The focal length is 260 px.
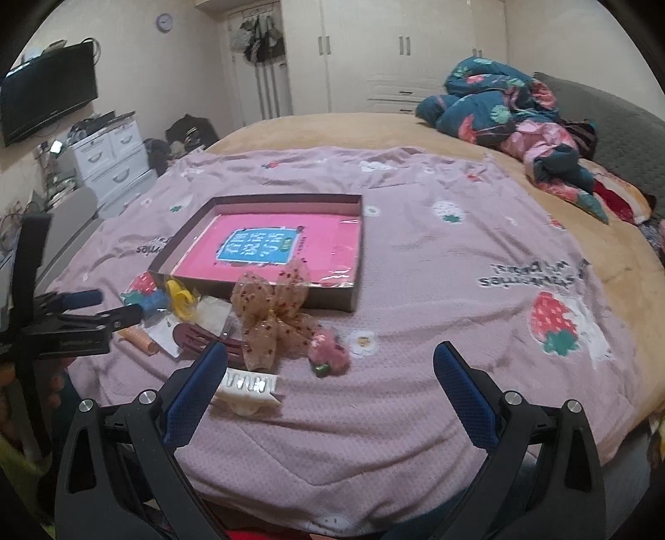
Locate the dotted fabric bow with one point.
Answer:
[272,317]

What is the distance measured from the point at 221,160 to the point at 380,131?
69.1 centimetres

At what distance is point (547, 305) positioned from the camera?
0.836 ft

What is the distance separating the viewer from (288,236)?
0.404 meters

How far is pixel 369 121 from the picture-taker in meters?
1.231

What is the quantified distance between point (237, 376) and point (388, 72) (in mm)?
2812

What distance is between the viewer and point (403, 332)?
0.846 ft

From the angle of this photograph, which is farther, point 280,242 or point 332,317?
point 280,242

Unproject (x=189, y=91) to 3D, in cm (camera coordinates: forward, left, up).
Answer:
(187.2, 148.4, 191.4)

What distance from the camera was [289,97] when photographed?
2.681 meters

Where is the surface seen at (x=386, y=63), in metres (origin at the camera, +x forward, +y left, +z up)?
(1.868, -0.559, 2.093)

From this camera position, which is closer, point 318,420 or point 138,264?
point 318,420

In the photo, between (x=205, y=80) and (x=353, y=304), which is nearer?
(x=353, y=304)

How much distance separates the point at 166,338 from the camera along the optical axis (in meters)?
0.259

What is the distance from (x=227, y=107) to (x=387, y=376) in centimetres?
365.6

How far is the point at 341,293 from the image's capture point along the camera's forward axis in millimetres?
275

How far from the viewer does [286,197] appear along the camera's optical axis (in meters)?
0.455

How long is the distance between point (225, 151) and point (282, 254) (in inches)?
32.58
